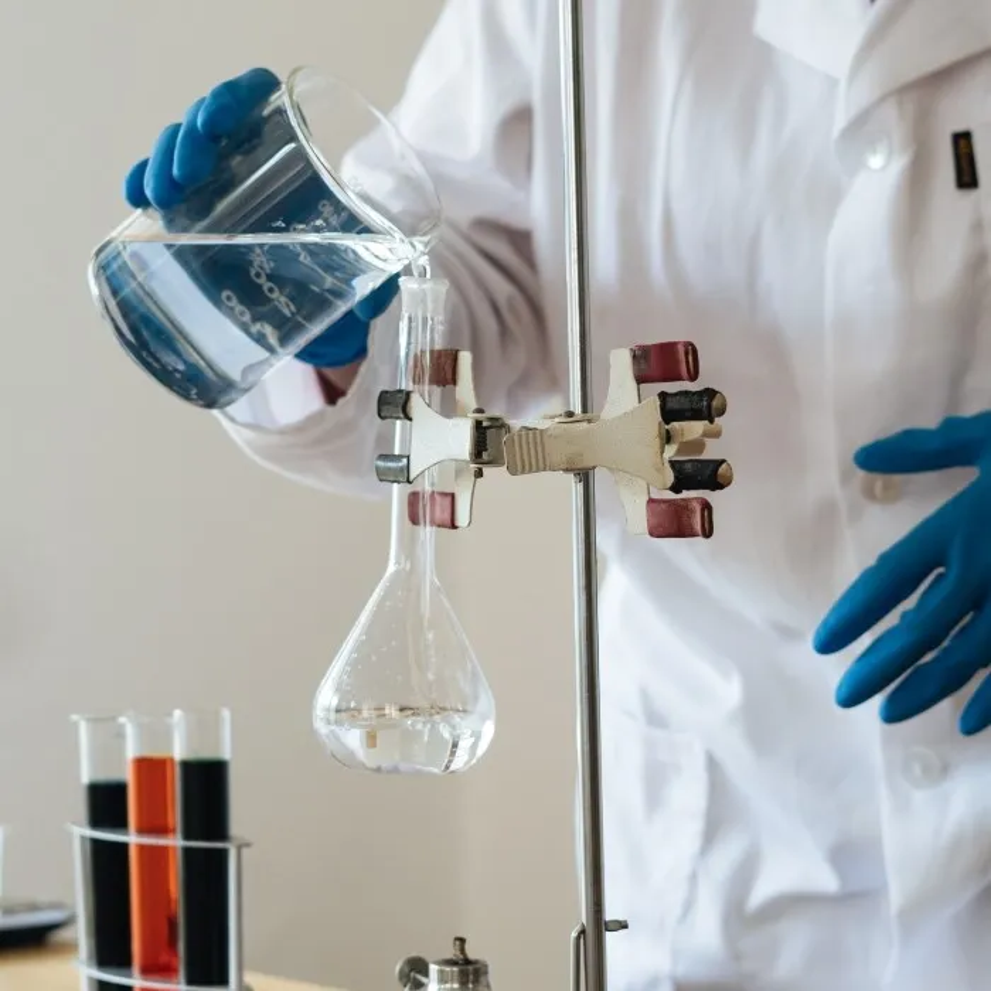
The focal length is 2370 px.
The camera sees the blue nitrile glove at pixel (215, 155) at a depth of 1.018 m.
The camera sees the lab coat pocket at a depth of 1.231 m.
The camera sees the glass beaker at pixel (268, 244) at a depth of 0.986 m.
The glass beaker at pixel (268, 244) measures 0.100 m across.
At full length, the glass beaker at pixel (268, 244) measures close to 0.148 m.
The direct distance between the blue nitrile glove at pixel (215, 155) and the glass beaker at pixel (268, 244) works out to 0.058 m.
